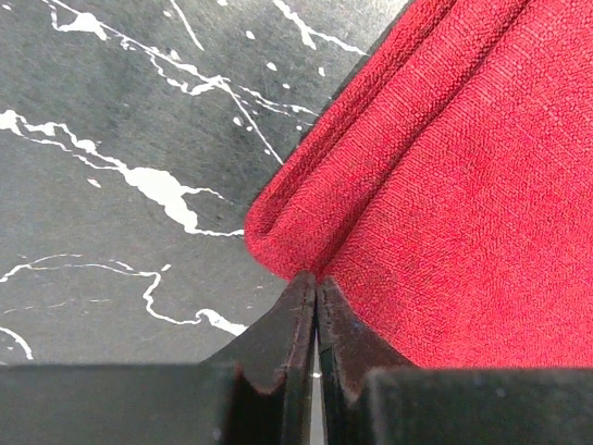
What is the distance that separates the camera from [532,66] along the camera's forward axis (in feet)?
0.437

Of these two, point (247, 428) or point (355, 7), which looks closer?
point (247, 428)

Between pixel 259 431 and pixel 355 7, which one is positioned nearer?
pixel 259 431

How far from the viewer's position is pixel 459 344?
0.171m

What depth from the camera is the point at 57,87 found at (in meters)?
0.142

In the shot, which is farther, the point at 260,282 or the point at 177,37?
the point at 260,282

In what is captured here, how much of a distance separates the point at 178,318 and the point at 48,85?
0.088m

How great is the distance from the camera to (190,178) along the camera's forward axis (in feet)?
0.504

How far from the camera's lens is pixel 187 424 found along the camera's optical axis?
0.031 metres

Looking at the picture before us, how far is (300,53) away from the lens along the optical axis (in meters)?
0.139

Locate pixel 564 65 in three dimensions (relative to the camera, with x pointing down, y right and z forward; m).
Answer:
(-0.046, 0.079, 0.134)

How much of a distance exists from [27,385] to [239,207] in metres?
0.125

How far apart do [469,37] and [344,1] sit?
37mm

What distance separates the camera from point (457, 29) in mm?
130

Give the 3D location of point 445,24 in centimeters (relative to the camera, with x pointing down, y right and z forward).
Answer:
(-5.6, 4.2, 13.0)

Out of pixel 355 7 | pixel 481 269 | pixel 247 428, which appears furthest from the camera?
pixel 481 269

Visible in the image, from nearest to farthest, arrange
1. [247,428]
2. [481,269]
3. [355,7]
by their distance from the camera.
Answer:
1. [247,428]
2. [355,7]
3. [481,269]

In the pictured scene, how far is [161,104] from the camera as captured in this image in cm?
14.4

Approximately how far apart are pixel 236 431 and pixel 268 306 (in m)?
0.137

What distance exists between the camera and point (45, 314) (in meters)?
0.173

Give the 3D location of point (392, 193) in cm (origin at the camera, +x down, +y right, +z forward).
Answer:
(-0.9, 3.0, 14.6)

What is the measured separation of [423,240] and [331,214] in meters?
0.032

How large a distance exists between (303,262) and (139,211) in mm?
56
